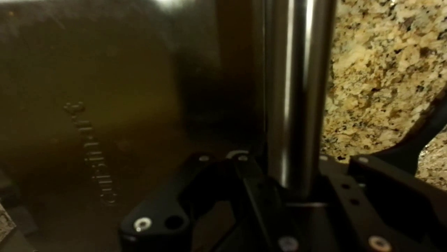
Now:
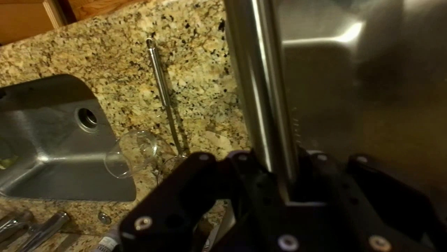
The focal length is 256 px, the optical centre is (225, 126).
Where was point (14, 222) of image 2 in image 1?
out of view
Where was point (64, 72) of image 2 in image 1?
out of view
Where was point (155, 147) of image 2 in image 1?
out of view
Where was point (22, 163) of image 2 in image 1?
out of view
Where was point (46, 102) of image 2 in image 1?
out of view
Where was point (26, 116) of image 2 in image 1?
out of view
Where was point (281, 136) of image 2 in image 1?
on the gripper
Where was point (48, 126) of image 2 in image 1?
out of view
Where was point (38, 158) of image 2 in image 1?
out of view
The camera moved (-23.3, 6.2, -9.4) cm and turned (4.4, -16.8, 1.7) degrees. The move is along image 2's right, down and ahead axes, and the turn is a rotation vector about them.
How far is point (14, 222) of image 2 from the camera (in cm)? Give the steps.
In image 1: out of view, so can't triangulate
Depth by eye: about 97.7 cm
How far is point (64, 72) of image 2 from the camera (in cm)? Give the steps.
In image 1: out of view, so can't triangulate
Depth by eye: about 61.5 cm
